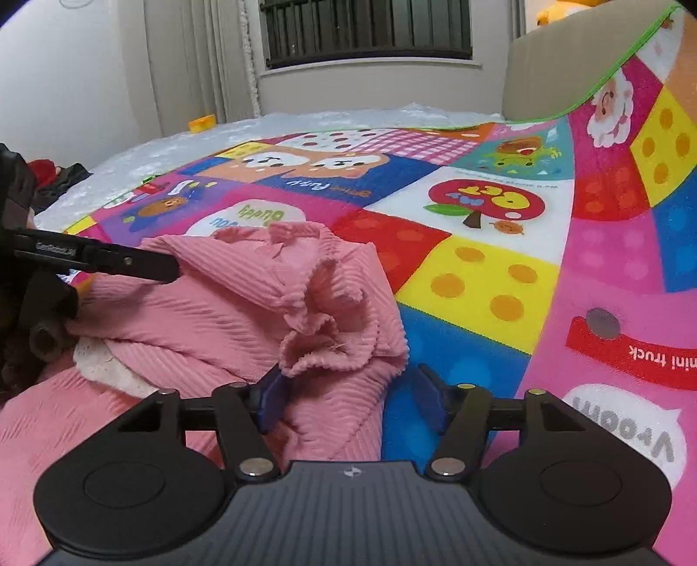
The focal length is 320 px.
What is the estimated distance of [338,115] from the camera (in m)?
0.95

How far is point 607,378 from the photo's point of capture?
0.13 metres

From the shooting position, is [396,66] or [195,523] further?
[396,66]

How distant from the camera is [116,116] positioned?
1.29 meters

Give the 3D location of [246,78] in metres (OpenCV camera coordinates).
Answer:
(-0.721, -1.487, 1.773)

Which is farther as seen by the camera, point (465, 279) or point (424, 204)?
point (424, 204)

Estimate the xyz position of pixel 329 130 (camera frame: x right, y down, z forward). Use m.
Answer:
(-0.055, -0.394, 0.703)

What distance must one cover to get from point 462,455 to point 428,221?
0.811 ft

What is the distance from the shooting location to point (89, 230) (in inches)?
14.72

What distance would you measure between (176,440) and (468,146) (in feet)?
1.96

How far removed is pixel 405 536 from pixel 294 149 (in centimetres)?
63.1

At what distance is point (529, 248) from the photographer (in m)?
0.23

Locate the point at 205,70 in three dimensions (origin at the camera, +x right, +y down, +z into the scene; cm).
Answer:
(-104.9, -161.5, 173.7)

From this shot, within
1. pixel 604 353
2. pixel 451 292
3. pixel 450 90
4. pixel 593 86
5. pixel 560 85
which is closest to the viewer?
pixel 604 353

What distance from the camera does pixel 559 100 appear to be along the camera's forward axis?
43.5 cm

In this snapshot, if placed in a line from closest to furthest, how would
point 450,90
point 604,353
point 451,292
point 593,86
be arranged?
1. point 604,353
2. point 451,292
3. point 593,86
4. point 450,90

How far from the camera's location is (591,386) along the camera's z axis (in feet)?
0.44

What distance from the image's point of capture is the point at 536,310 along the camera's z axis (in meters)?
0.18

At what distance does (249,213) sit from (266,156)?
0.28m

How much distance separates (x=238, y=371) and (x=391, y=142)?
0.51 metres

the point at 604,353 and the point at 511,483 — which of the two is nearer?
the point at 511,483

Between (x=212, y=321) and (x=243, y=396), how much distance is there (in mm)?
79

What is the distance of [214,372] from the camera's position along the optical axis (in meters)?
0.13
